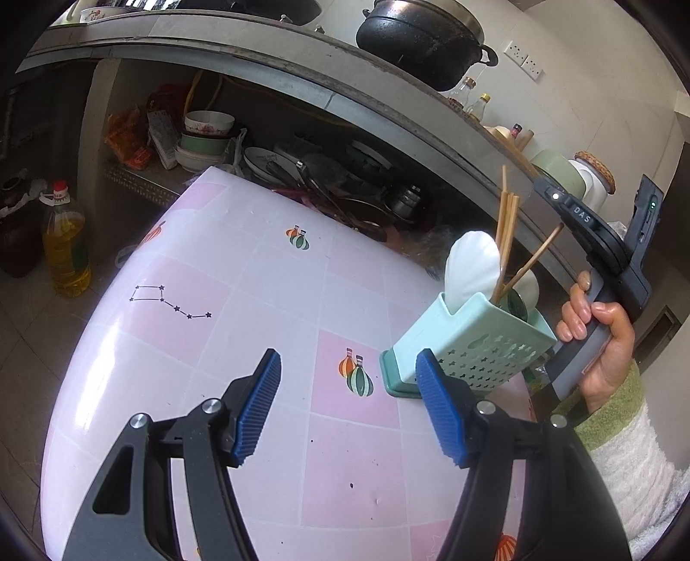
Calculate the distance from the pink table at (259, 268) to the white spoon at (472, 263). Give it in centimetres. 22.3
How far is the point at (322, 64) away from the mint-green utensil caddy at (475, 345)? Give it in centimetres. 41.7
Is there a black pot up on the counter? Yes, a black pot is sitting on the counter.
Can you tell if the white spoon at (472, 263) is more than 12 cm away from the camera? Yes.
Give the depth of the pink table at (259, 268) relative to the camera. Give it in centimetres. 29.2
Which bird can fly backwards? The hummingbird
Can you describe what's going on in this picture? In a kitchen, a gripper with blue pads faces a pink and white checked tabletop holding a mint-green utensil caddy, while a person's hand holds a dark device on the right.
